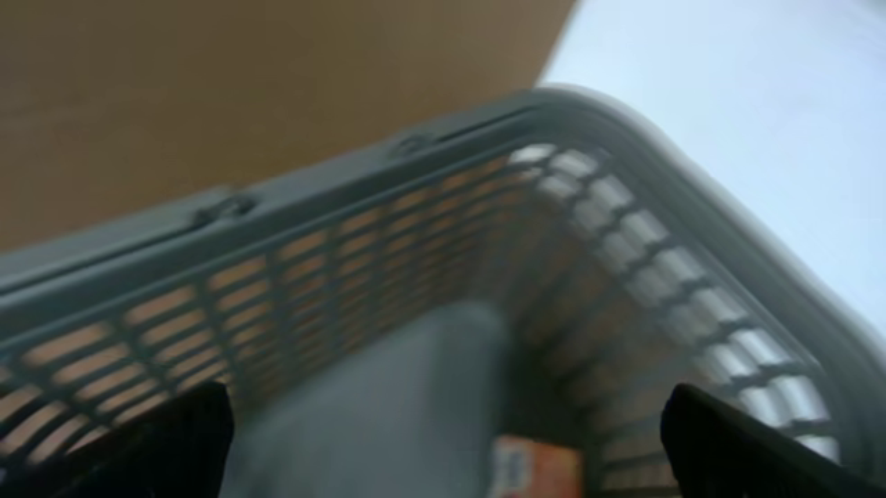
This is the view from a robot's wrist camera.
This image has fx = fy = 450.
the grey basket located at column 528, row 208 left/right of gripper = Right.
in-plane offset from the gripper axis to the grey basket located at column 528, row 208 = 68 millimeters to the right, 62 millimeters down.
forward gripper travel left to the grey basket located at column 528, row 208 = 281 millimeters.
